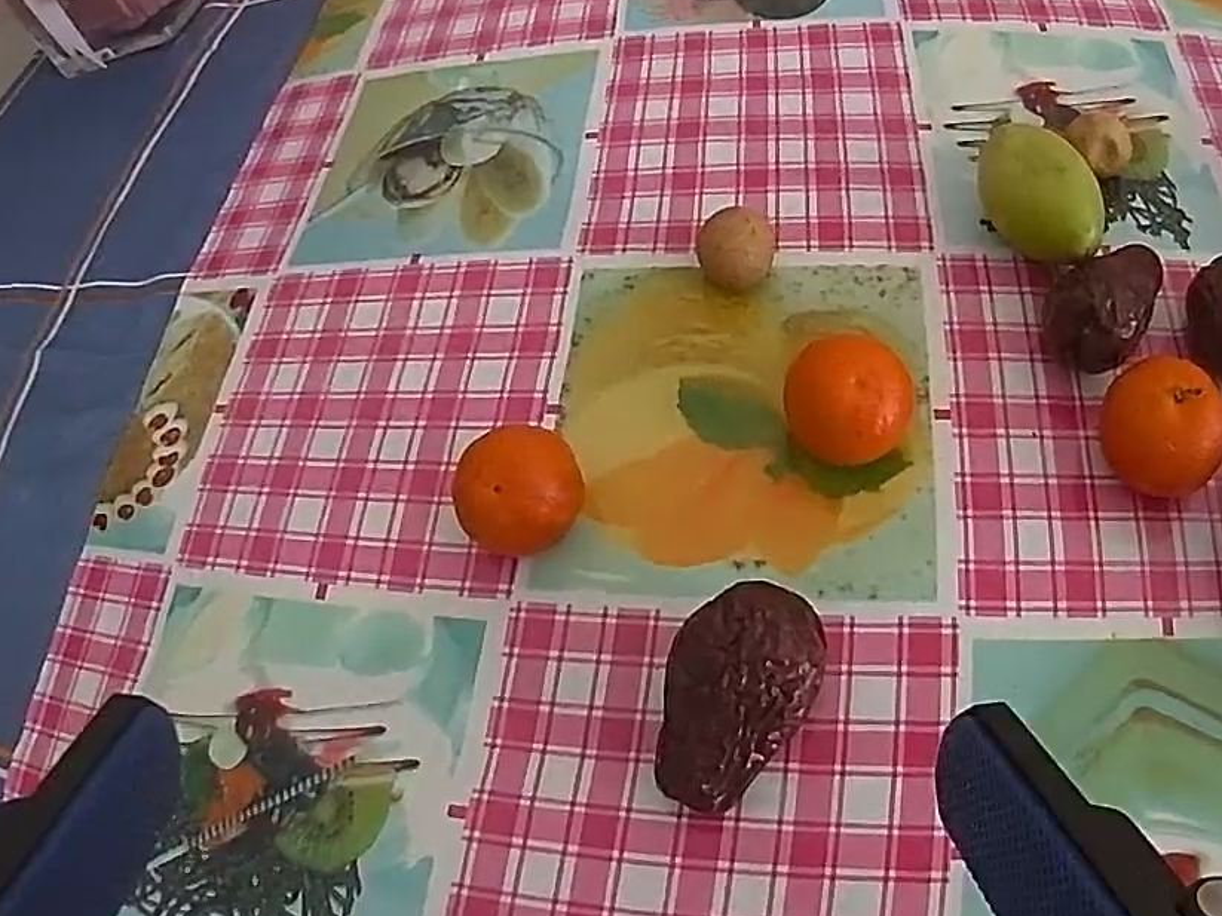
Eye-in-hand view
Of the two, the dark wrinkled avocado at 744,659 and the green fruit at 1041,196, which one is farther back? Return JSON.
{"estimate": "green fruit"}

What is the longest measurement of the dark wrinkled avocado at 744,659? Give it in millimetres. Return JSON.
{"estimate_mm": 56}

